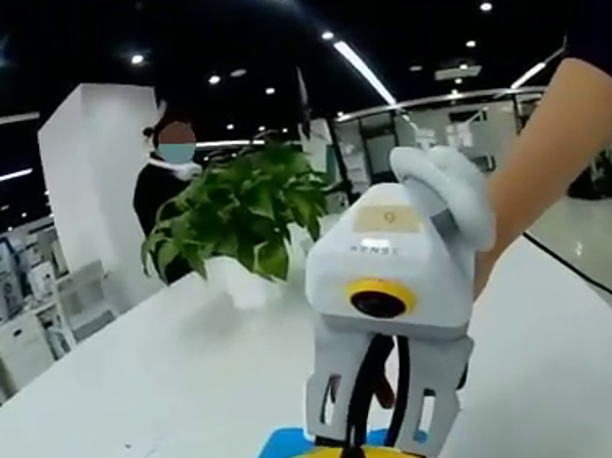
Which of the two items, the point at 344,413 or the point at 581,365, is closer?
the point at 344,413

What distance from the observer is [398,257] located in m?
0.122

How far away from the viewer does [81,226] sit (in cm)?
288.9

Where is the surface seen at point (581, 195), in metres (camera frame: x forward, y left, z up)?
(4.070, -4.151, 0.737)

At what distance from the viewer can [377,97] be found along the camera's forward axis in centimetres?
562.7

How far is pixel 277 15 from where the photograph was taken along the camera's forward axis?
129.45 inches

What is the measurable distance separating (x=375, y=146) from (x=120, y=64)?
4.186 meters

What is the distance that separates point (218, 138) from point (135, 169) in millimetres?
2420

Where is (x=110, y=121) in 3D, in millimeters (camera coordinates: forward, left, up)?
(2957, 1960, 1146)

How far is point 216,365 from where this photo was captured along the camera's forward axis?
0.488 metres

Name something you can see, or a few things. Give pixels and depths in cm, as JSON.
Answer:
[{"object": "potted plant", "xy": [236, 218], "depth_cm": 61.8}]

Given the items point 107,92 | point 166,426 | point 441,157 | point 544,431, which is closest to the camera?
point 441,157

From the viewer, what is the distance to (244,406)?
1.196ft

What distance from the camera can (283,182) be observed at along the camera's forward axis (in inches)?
25.69

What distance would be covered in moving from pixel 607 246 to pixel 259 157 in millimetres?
3449

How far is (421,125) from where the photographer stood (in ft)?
17.985

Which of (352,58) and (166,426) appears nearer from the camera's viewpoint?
(166,426)

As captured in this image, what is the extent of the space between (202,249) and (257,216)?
12.2cm
